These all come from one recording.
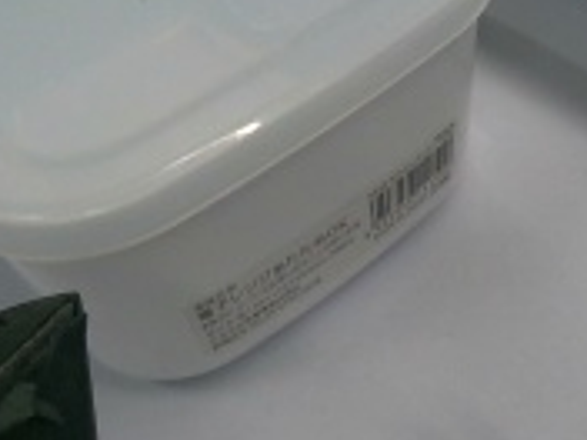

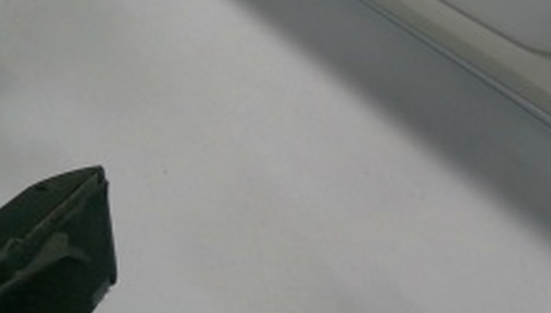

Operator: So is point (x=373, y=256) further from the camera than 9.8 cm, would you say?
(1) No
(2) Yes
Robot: 2
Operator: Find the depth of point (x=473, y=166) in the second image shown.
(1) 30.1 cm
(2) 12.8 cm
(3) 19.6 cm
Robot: 3
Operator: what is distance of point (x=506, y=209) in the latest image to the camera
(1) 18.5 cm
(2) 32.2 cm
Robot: 1
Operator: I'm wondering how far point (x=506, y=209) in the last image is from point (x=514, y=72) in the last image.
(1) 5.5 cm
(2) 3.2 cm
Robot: 1
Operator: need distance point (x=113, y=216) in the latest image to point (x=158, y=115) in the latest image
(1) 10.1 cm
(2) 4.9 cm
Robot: 2
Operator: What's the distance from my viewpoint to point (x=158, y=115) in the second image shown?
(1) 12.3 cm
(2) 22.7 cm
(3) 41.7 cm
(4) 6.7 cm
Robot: 2
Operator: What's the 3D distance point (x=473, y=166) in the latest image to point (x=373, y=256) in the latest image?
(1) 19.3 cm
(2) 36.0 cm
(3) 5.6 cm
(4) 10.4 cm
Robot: 3
